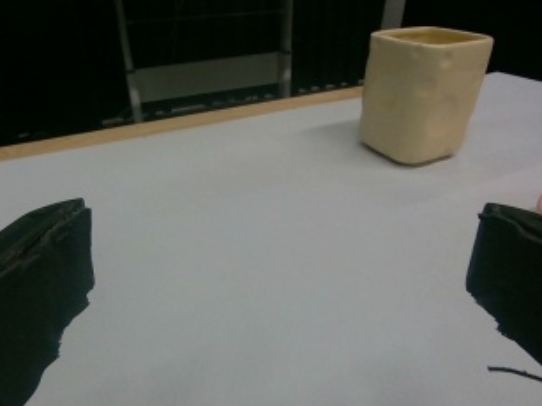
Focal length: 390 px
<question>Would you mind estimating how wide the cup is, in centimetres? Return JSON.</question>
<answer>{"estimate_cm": 9.8}</answer>
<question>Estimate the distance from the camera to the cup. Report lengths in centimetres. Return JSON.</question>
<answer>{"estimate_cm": 31.2}</answer>
